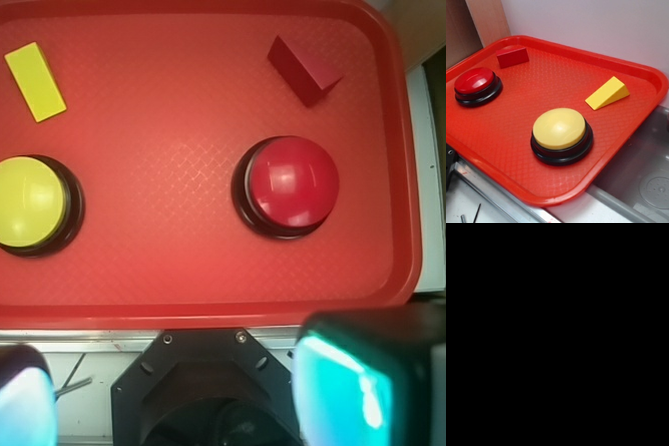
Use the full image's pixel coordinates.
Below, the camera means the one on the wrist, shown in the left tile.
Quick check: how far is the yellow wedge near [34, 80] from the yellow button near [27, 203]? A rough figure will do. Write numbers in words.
Twelve centimetres.

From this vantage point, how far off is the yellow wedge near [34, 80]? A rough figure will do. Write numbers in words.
Twenty-nine centimetres.

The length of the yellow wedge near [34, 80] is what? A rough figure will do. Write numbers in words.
Seven centimetres.

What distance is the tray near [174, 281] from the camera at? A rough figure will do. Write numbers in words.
Twenty-eight centimetres.

